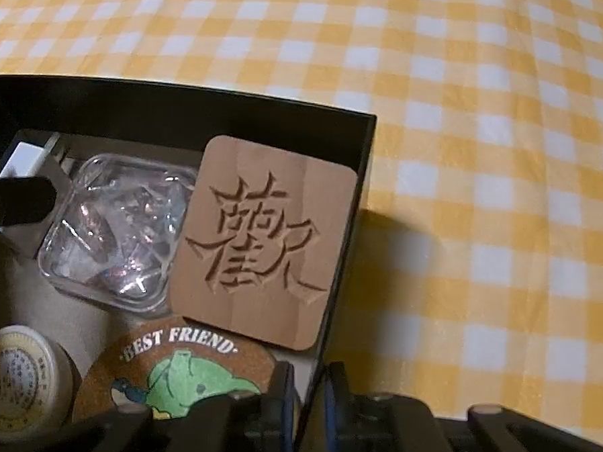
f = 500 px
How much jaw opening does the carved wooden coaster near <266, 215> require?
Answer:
0.06 m
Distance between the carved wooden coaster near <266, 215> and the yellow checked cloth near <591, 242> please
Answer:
0.16 m
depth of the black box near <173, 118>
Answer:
0.20 m
